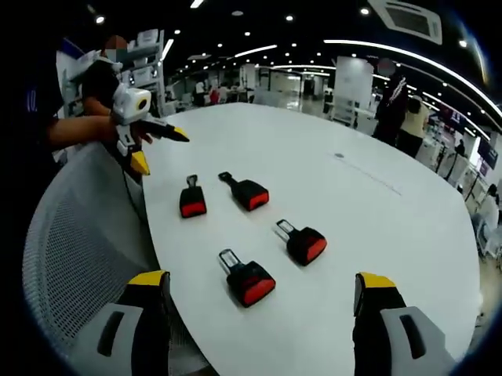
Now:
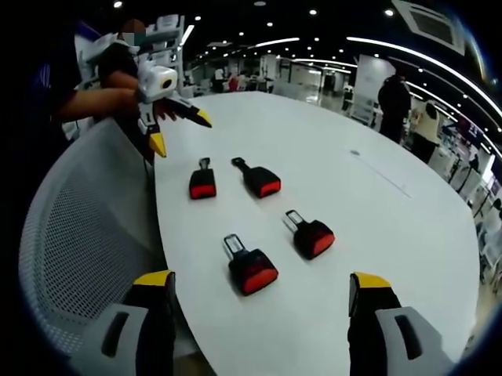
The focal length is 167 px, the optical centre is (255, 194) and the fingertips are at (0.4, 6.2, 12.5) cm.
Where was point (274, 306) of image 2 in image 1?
[274, 315]
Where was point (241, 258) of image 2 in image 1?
[237, 272]
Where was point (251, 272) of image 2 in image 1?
[249, 284]
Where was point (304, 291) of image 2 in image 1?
[302, 297]
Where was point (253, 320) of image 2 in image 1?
[256, 330]
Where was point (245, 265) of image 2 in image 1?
[243, 277]
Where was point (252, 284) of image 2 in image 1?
[252, 295]
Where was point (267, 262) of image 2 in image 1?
[264, 272]
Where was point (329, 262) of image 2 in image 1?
[323, 266]
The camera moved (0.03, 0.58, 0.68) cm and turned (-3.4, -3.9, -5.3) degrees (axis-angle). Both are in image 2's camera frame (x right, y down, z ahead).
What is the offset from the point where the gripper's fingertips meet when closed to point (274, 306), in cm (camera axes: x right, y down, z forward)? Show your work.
In image 1: (274, 315)
Lens distortion: too large to triangulate
Estimated depth ≈ 17.2 cm
Right of the camera ≈ 2.4 cm
Down from the camera ≈ 14.0 cm
Offset = (right, down, depth) - fingertips = (2.4, 14.0, 17.2) - (0.4, 6.2, 12.5) = (2.0, 7.8, 4.7) cm
Between the fingers? no
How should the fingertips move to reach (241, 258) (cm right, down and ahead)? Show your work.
In image 1: (237, 272)
Lens distortion: small
Corrected for the turn = (237, 272) rotated by (3.4, 3.9, 5.3) degrees = (242, 258)
Disparity in x = 242 - 241 = 1 px, too small to triangulate
Estimated depth ≈ 20.0 cm
Right of the camera ≈ -1.9 cm
Down from the camera ≈ 8.2 cm
Offset = (right, down, depth) - fingertips = (-1.9, 8.2, 20.0) - (0.4, 6.2, 12.5) = (-2.3, 2.0, 7.5) cm
Between the fingers? no
